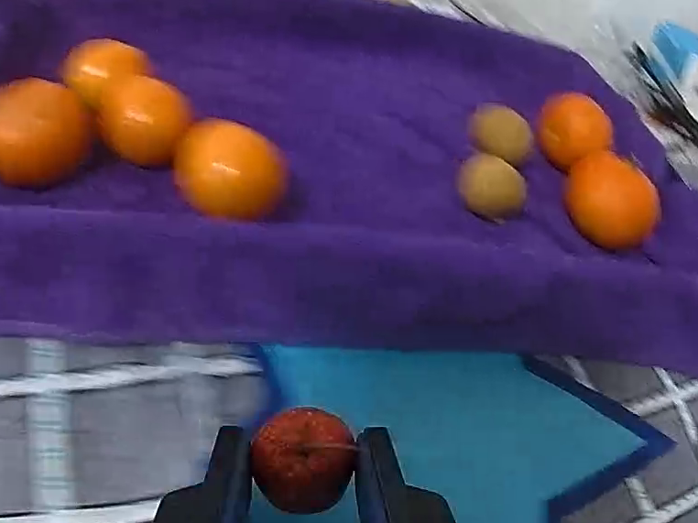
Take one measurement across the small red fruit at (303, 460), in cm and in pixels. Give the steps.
Physical size ≈ 2.3 cm
Edges: (303, 407), (303, 514)
Size in the image = 514 - 407 = 107 px
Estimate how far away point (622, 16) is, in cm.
46.2
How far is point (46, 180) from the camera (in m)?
0.18
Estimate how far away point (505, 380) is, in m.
0.17
